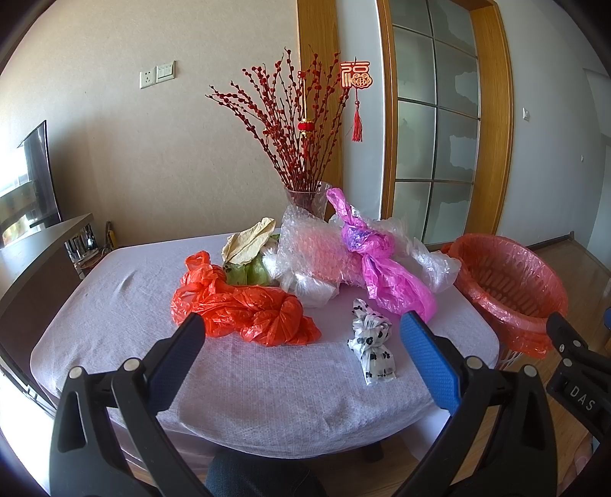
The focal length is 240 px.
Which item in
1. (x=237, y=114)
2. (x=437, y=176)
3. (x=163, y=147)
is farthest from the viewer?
(x=437, y=176)

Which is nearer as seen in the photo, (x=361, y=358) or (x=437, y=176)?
(x=361, y=358)

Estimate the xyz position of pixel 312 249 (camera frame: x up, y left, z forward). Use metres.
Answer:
(0.000, -0.010, 0.287)

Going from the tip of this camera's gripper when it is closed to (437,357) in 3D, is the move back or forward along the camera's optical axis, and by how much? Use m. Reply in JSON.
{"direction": "back", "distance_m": 0.060}

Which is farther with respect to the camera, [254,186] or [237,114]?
[254,186]

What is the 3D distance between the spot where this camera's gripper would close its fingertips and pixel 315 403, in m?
0.111

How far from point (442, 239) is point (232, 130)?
5.407 ft

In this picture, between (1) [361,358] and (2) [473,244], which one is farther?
(2) [473,244]

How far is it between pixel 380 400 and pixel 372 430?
3.5cm

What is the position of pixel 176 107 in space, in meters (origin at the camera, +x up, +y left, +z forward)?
(0.576, 0.515, 0.716)

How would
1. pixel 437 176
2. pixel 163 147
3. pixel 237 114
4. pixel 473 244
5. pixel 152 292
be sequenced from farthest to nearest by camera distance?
1. pixel 437 176
2. pixel 163 147
3. pixel 237 114
4. pixel 473 244
5. pixel 152 292

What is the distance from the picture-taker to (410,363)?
0.203 m

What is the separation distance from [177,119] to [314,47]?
61.7cm

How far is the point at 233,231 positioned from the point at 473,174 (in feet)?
5.578

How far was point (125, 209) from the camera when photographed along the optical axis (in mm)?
874

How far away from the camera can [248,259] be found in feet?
1.090

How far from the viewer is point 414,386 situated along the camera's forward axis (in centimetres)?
17.9

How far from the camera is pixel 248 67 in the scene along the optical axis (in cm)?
69.1

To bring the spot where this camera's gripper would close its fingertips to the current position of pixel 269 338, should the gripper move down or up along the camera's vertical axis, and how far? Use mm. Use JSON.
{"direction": "down", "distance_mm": 51}

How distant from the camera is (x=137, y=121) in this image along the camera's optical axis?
0.699m

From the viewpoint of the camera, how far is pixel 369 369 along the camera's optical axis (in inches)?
7.45

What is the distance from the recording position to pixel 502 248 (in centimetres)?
39.6

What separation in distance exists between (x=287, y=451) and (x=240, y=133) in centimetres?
95.9

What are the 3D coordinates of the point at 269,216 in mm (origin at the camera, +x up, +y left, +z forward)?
(145, 152, 1018)

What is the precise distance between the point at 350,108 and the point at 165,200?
0.894 m

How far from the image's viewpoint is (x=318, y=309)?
0.286 meters

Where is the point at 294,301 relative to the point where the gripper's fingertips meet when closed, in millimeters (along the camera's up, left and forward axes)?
(-19, 9, 110)
